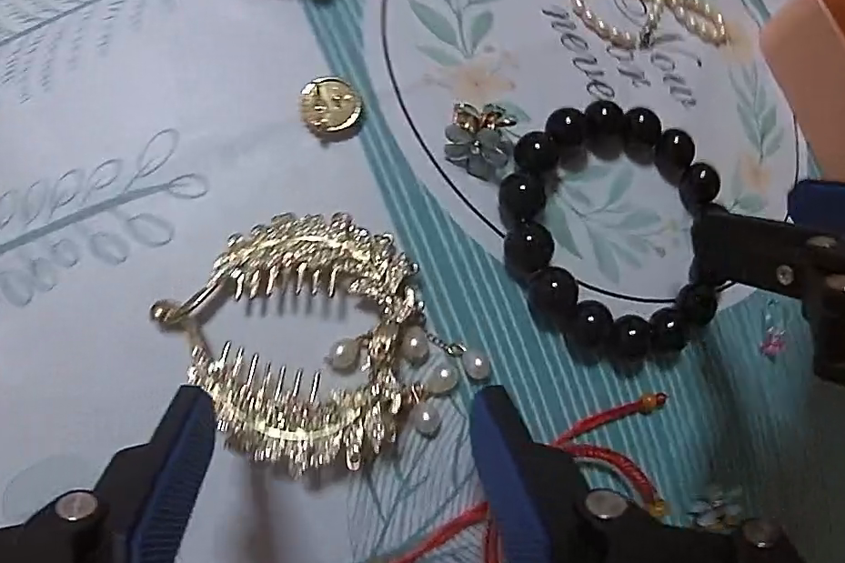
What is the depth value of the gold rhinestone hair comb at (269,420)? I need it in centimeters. About 15.4 cm
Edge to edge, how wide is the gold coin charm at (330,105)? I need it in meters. About 0.020 m
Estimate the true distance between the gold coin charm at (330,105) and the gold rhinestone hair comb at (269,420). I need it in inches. About 3.9 in
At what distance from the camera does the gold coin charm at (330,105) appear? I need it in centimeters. About 17.5 cm
